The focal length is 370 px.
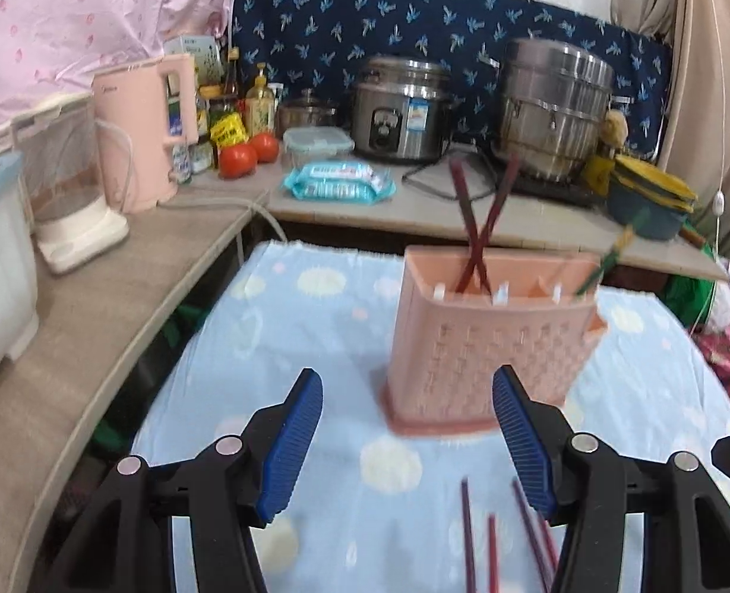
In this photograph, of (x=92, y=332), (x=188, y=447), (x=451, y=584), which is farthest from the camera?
(x=92, y=332)

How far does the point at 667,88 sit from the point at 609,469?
1314mm

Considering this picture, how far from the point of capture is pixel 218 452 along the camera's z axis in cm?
7.6

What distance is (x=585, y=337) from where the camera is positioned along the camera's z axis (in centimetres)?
25.5

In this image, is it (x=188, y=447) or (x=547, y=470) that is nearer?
(x=547, y=470)

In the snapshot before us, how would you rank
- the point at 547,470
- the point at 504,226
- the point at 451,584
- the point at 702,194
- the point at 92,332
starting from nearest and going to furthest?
the point at 547,470 → the point at 451,584 → the point at 92,332 → the point at 504,226 → the point at 702,194

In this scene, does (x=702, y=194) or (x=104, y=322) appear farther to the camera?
(x=702, y=194)

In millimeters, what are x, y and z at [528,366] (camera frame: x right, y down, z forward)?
(125, 55, 259)

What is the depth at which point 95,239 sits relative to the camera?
1.279 feet

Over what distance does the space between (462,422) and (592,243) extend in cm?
50.7

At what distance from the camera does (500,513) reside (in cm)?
23.4

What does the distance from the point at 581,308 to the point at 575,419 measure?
148 mm

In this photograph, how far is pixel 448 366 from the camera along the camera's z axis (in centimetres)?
24.7

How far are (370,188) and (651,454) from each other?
23.16 inches

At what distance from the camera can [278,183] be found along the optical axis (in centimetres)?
69.8

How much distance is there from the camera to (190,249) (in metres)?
0.43

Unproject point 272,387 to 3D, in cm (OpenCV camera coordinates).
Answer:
(-8.5, 8.3, 32.1)

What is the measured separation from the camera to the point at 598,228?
0.66 metres

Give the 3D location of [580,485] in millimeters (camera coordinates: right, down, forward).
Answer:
(45, 42, 61)

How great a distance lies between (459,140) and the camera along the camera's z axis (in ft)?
3.59

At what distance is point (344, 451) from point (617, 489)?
0.25 m
